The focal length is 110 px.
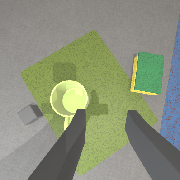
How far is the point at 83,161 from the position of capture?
0.27 m

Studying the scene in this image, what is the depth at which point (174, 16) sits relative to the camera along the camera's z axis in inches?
13.01

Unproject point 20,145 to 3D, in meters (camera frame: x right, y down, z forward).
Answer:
(-0.184, 0.148, 0.287)

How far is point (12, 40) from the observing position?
335 millimetres

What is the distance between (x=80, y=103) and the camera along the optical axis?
293 mm

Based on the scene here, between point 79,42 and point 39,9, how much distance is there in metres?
0.17

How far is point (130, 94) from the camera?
0.30 metres

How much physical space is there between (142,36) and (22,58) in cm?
37.1

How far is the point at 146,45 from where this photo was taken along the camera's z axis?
31.9cm

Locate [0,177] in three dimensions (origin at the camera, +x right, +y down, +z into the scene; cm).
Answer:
(-22.9, 22.7, 27.6)

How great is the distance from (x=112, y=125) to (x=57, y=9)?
0.39m

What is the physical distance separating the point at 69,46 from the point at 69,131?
0.30 metres

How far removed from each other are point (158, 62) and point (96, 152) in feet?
0.96

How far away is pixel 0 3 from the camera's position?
35.6cm

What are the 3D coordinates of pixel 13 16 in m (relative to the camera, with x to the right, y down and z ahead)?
(-0.236, -0.228, 0.348)

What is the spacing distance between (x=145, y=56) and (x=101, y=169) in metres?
0.32

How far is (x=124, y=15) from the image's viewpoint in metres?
0.34

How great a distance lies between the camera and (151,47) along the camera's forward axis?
317 millimetres
